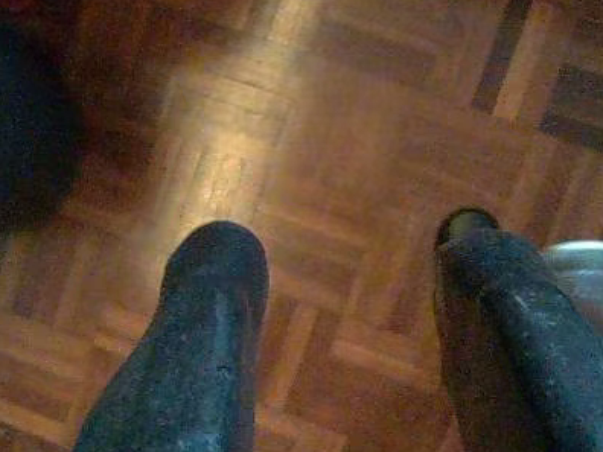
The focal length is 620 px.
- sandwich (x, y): sandwich not found
